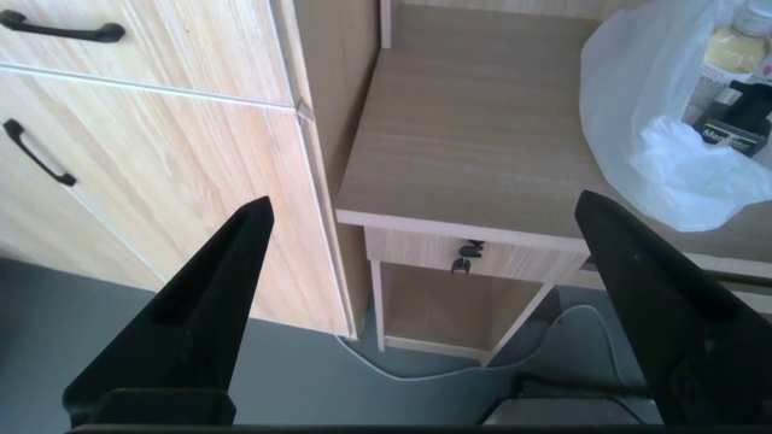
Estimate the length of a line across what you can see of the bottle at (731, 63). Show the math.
Real size ≈ 5.3 cm
Opposite edges: (708, 46), (749, 77)
Size in the image = √((749 − 708)² + (77 − 46)²) = 51 px
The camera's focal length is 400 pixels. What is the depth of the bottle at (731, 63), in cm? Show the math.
Distance from the camera = focal length × real size ÷ size in the image = 400 × 5.3 ÷ 51 = 41.6 cm
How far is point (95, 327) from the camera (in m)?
1.134
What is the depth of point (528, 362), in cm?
106.6
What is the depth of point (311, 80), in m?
0.404
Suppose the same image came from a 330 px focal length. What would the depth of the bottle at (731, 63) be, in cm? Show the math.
Distance from the camera = focal length × real size ÷ size in the image = 330 × 5.3 ÷ 51 = 34.3 cm
